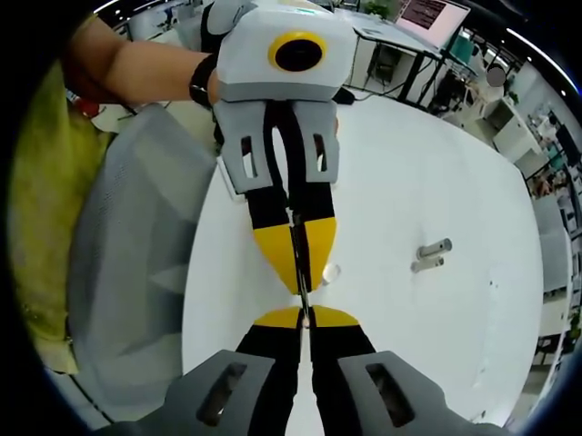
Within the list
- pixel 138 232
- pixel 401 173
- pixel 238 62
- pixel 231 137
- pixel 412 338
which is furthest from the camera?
pixel 401 173

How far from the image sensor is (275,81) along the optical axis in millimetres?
80

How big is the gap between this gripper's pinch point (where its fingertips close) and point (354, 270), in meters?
0.15

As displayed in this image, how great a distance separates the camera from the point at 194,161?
0.28 meters

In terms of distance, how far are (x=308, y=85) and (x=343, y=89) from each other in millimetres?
378

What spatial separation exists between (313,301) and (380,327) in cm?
10.7

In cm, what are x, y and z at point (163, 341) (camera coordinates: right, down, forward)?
(-20.8, 18.1, 19.1)

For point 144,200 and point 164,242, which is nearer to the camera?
point 144,200

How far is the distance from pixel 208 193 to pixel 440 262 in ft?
1.16

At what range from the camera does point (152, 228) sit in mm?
210

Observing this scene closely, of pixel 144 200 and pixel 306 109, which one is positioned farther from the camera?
pixel 144 200

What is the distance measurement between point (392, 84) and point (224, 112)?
2.20m

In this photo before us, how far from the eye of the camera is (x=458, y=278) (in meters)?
0.25

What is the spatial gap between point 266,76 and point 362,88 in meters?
1.85

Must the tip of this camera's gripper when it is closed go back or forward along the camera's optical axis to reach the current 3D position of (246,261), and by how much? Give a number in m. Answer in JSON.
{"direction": "forward", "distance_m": 0.124}

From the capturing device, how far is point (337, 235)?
27.0 cm

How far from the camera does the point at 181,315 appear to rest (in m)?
0.25

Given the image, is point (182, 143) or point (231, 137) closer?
point (231, 137)

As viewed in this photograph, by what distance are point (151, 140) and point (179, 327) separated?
290mm

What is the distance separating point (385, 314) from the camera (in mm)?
232

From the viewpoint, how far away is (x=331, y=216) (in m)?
0.12

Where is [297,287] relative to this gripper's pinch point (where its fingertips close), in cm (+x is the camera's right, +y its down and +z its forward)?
(-0.6, -2.0, -0.9)

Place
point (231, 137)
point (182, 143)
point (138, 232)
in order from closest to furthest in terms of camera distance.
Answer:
point (231, 137) < point (138, 232) < point (182, 143)

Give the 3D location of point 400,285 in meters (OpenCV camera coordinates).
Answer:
(0.148, 0.096, 0.248)

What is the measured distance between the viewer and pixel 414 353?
208mm

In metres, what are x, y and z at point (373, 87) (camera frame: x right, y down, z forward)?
(0.700, -1.297, 1.437)

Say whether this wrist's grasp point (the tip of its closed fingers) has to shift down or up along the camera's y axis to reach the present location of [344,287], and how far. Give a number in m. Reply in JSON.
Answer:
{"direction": "down", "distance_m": 0.028}
